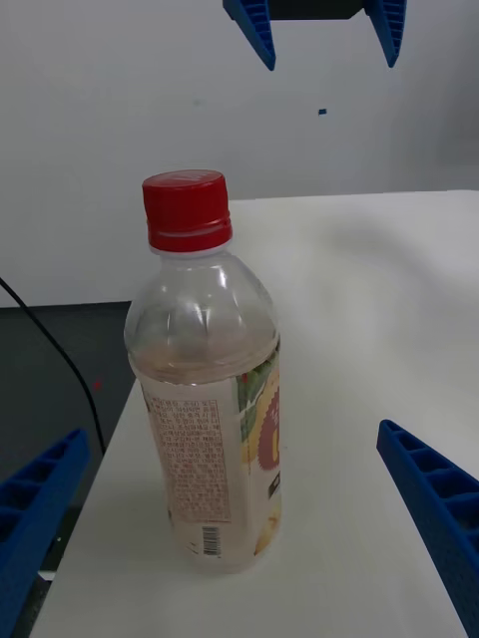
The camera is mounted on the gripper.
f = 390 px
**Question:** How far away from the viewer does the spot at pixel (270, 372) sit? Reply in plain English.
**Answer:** From the lens, the spot at pixel (270, 372) is about 0.17 m away.

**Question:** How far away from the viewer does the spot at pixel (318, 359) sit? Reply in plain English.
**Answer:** From the lens, the spot at pixel (318, 359) is about 0.39 m away.

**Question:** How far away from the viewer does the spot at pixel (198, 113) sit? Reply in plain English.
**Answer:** From the lens, the spot at pixel (198, 113) is about 1.53 m away.

